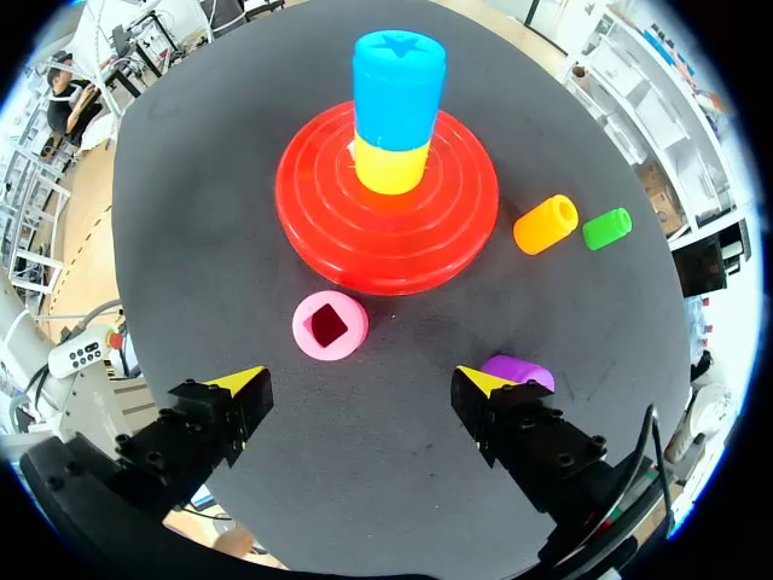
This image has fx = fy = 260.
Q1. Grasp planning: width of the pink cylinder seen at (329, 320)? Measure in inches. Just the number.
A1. 1.4

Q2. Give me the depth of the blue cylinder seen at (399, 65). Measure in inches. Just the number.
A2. 2.7

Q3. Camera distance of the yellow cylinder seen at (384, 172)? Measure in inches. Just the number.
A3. 5.5

